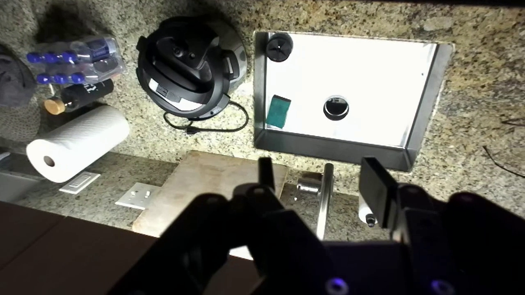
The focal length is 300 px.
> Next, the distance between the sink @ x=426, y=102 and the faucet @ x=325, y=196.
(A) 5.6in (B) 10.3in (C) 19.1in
C
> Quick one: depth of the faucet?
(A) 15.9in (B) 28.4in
B
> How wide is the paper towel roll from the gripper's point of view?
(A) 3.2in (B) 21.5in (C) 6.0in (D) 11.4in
C
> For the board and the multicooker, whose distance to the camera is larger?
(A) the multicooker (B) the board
B
